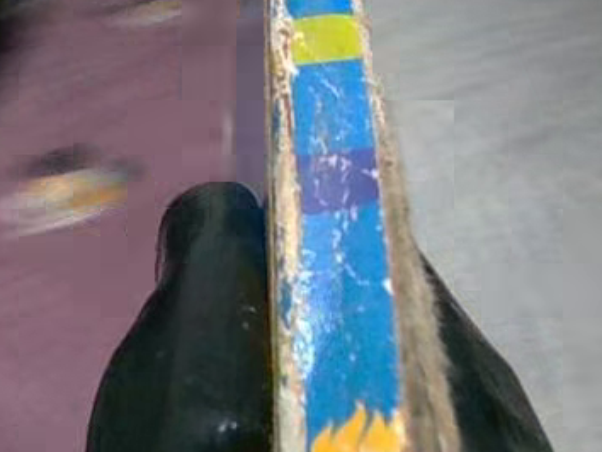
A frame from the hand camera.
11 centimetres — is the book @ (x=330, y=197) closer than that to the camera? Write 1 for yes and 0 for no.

1

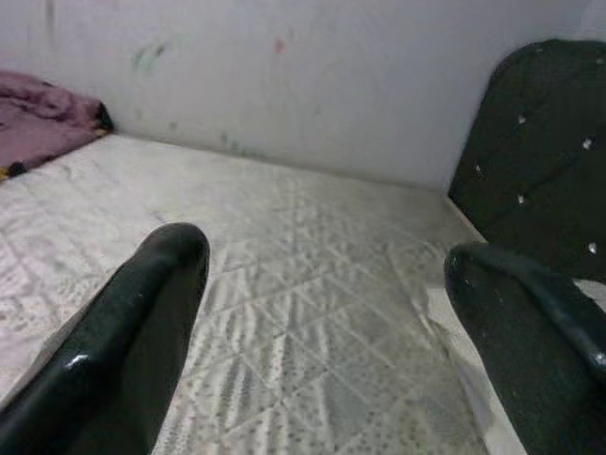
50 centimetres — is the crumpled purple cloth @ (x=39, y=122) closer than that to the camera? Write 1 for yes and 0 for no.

0

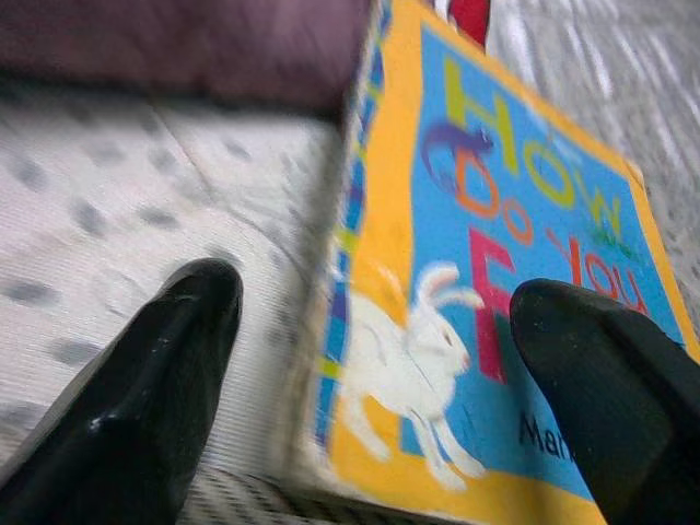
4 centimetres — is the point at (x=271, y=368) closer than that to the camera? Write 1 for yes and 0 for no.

0

